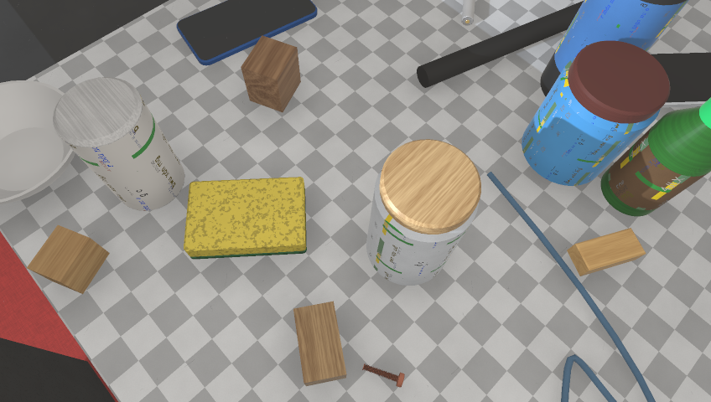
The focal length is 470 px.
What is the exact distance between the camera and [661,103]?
14.99 inches

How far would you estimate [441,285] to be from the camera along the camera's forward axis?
1.428 ft

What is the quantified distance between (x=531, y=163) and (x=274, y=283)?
0.283 m

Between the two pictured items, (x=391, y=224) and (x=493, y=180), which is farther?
(x=493, y=180)

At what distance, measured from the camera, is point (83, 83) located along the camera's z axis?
14.59 inches

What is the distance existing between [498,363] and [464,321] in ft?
0.145

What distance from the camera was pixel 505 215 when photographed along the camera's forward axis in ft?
1.536

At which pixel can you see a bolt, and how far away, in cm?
(386, 374), 39.2 cm

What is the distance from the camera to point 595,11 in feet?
1.406

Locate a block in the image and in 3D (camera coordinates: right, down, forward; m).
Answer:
(272,73), at (-0.082, -0.126, 0.468)

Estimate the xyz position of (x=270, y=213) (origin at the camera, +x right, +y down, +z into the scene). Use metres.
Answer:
(-0.078, 0.011, 0.433)

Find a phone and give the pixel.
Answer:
(240, 25)

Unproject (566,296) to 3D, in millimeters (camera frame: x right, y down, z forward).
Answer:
(194, 87, 435)

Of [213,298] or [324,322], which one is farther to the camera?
[213,298]

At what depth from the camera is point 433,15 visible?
1.916ft

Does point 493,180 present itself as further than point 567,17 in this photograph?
No

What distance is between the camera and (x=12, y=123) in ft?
1.591

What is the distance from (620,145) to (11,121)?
588mm

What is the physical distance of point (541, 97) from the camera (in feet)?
1.751

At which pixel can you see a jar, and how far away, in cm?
(421,210), 31.7 cm

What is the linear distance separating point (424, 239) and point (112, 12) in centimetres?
66.5
